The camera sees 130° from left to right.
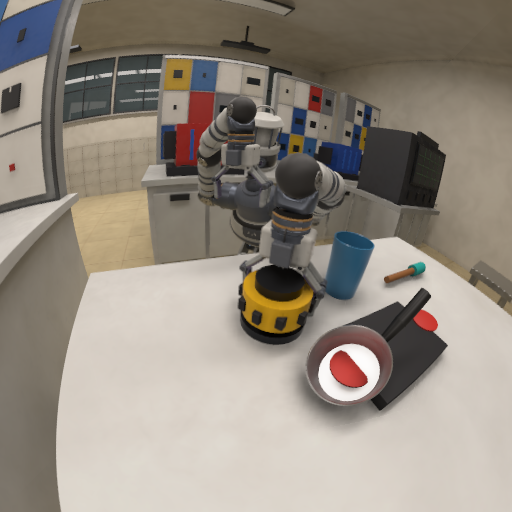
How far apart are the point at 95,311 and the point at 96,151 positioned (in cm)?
526.3

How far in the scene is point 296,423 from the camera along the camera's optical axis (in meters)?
0.23

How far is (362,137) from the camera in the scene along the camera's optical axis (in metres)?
3.35

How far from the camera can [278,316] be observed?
1.054ft

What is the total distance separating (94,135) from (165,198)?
159.49 inches

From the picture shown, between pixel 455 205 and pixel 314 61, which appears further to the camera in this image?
pixel 314 61

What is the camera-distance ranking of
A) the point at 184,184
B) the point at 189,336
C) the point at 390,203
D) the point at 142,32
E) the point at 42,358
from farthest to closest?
1. the point at 142,32
2. the point at 184,184
3. the point at 390,203
4. the point at 42,358
5. the point at 189,336

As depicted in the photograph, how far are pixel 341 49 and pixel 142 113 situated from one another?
4.46 m

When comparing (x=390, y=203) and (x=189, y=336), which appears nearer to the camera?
(x=189, y=336)

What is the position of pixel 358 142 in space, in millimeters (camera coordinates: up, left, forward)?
(2020, -1824, 3369)

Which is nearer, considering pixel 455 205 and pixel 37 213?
pixel 37 213

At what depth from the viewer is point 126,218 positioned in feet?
9.86

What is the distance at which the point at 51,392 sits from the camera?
520mm

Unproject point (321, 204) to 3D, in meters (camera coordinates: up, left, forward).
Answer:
(0.128, -0.163, 0.533)

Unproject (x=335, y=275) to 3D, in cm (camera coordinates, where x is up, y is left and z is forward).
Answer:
(-4.1, -16.7, 45.2)

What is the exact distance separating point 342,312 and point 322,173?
28.3 cm

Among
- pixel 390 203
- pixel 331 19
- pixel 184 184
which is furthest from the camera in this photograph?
pixel 331 19

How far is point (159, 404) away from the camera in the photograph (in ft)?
0.76

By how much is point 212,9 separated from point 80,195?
184.97 inches

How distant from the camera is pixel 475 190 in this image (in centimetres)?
221.7

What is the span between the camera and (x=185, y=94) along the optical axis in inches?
83.63

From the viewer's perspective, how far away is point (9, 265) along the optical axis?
1.350ft

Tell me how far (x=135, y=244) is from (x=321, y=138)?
3.18 m
